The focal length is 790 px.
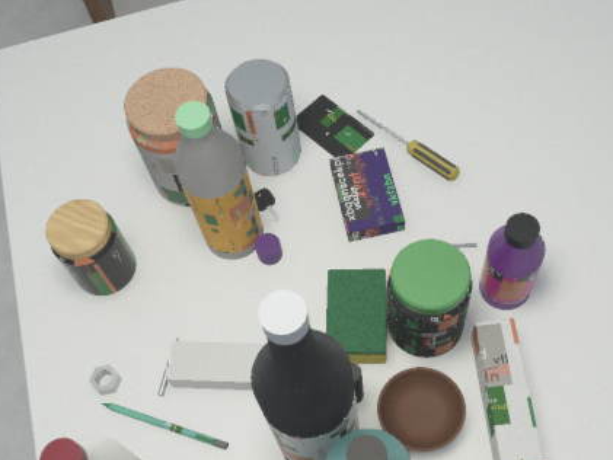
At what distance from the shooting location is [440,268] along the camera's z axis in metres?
0.690

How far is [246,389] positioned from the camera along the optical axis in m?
0.770

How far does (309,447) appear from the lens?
0.615m

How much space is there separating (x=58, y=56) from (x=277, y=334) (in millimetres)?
676

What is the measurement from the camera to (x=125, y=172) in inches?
36.14

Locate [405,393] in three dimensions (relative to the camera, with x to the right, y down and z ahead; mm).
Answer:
(95, 158, 750)

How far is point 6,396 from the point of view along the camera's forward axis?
5.159 ft

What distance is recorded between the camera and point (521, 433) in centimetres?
68.4

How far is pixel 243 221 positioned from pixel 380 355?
0.190 m

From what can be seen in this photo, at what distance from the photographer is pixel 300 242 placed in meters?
0.850

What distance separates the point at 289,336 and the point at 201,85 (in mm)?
392

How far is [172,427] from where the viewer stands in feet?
2.468

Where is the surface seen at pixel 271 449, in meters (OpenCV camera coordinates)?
(-0.033, 0.209, 0.740)

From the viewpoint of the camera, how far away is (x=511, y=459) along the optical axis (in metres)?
0.673

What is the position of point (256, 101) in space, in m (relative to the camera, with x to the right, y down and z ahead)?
(-0.048, -0.125, 0.794)

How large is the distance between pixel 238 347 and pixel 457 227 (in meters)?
0.266
